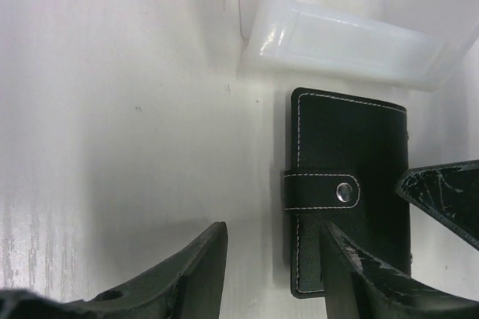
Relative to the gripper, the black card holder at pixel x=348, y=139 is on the right.
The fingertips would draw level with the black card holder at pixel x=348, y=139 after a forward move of 0.052 meters.
